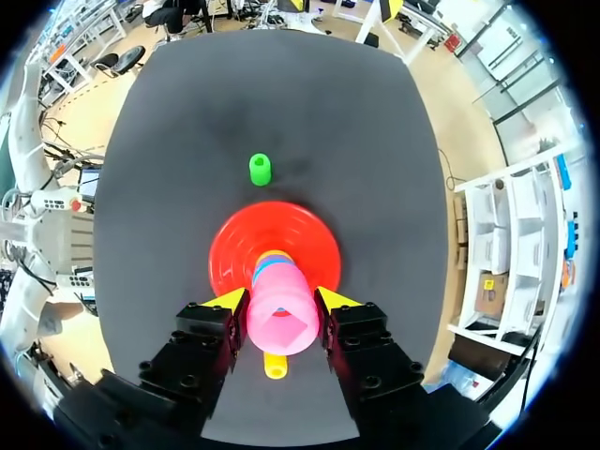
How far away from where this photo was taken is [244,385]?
0.233 m

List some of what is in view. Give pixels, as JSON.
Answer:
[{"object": "pink plastic cylinder", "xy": [278, 328]}]

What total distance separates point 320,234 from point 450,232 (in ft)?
4.438

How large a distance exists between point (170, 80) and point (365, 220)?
18.11 inches

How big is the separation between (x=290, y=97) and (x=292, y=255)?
254 millimetres

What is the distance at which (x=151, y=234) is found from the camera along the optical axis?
25.0 centimetres

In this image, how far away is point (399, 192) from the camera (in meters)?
0.286

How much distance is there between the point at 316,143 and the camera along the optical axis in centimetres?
28.3

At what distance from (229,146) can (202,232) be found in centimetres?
13.1

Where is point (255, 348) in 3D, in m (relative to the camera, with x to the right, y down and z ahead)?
(-0.048, 0.190, 0.243)

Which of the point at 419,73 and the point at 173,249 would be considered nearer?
the point at 173,249

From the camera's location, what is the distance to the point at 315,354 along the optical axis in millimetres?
249

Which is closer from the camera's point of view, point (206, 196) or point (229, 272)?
point (229, 272)

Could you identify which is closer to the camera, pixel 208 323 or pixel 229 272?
pixel 208 323

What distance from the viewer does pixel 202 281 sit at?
250 mm

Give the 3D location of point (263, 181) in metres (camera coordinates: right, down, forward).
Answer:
(-0.032, -0.049, 0.253)

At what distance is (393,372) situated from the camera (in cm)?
4.4

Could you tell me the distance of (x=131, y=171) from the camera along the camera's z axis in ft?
0.840
